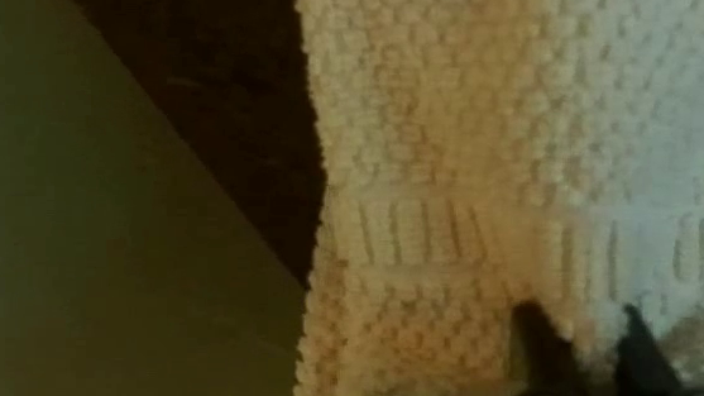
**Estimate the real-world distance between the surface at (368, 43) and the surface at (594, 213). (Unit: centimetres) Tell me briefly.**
Just about 4.9 centimeters.

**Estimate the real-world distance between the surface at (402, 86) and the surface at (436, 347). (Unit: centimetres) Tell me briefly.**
Just about 4.8 centimeters.

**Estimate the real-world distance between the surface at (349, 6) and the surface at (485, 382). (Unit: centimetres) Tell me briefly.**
Just about 7.2 centimeters.

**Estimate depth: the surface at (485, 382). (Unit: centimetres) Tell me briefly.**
16.8 centimeters or so.

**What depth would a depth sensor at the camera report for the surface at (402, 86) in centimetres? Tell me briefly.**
Approximately 16.4 centimeters.

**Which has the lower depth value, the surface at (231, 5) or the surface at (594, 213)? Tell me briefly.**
The surface at (594, 213) is the nearer one.

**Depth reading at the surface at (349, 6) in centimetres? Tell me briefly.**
Roughly 16.4 centimeters.

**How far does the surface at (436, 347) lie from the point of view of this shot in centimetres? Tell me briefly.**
The surface at (436, 347) sits about 17.1 centimeters away.

